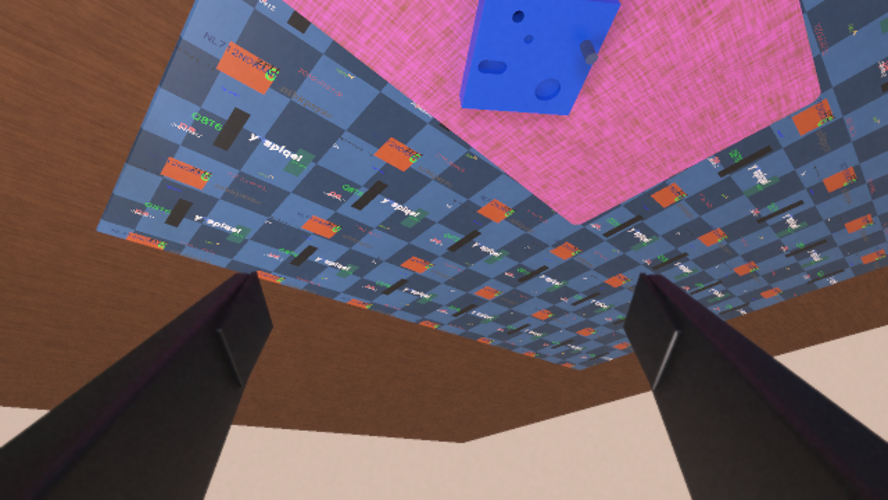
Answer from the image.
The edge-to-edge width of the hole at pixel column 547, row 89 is 0.022 m.
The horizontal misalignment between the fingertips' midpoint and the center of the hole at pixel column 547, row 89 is 0.172 m.
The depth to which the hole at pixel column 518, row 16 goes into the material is 0.012 m.
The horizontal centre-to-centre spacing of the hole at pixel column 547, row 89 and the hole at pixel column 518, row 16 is 0.072 m.
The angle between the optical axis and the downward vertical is 57 degrees.
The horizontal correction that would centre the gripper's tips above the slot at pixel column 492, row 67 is 0.125 m.
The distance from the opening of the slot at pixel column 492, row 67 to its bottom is 0.006 m.
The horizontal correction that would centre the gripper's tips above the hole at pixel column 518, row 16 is 0.103 m.
